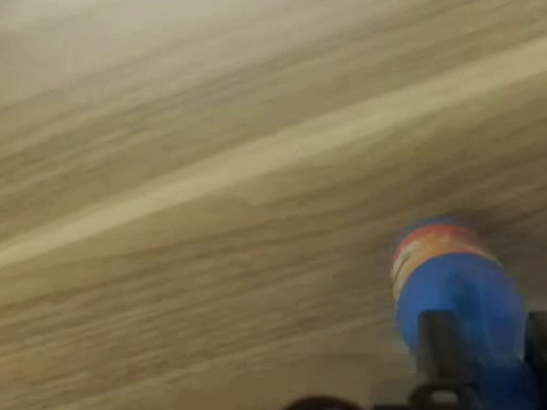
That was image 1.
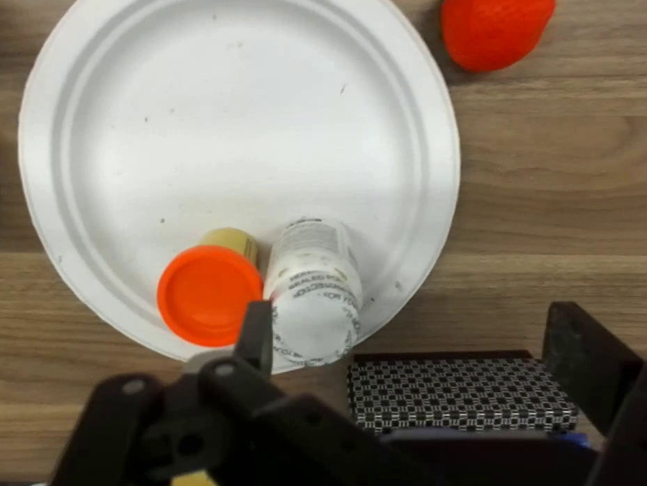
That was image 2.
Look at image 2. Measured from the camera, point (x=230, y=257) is 0.234m away.
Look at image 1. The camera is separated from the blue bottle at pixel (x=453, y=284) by 0.180m.
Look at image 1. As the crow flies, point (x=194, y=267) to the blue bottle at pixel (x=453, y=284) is 0.144m.
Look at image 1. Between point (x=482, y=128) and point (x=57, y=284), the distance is 0.174m.
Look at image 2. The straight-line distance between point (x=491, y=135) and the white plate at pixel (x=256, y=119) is 0.123m.
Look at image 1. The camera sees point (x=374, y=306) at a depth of 0.296m.
